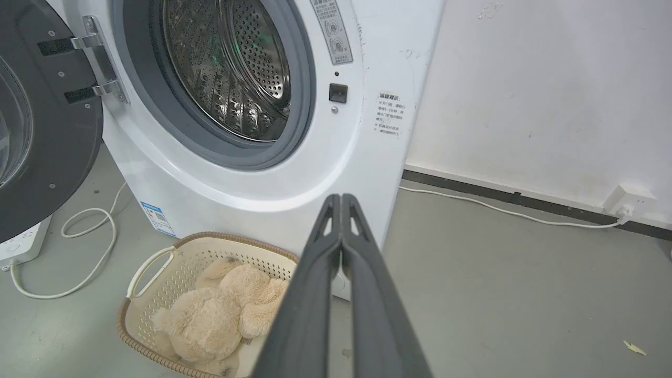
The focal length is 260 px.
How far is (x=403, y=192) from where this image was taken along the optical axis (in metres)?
0.915

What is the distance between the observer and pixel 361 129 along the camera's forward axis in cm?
31.3

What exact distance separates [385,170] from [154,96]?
416 mm

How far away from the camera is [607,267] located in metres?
0.682

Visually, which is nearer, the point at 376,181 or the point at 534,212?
the point at 376,181

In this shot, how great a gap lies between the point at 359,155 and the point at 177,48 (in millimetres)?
398

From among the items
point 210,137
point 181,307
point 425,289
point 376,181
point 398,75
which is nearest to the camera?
point 398,75

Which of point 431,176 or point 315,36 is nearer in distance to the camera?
point 315,36

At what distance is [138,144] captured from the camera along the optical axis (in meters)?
0.497

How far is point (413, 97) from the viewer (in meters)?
0.272

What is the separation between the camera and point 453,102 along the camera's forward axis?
2.476ft

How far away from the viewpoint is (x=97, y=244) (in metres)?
0.702

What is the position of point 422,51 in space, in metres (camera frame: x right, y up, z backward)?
(0.086, 0.129, -0.244)

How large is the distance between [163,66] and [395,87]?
43.6 centimetres

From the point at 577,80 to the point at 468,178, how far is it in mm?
382

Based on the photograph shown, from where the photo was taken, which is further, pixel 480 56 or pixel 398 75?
pixel 480 56

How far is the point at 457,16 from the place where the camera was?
0.631 m

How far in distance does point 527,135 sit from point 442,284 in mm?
498

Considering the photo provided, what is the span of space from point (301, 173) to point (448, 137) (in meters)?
0.598

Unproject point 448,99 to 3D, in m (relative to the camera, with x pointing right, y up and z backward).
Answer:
(0.341, 0.254, -0.754)

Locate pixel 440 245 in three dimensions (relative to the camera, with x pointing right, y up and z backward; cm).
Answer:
(31.1, -17.4, -74.0)

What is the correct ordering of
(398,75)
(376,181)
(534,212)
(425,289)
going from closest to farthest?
1. (398,75)
2. (376,181)
3. (425,289)
4. (534,212)

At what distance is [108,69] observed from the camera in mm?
424
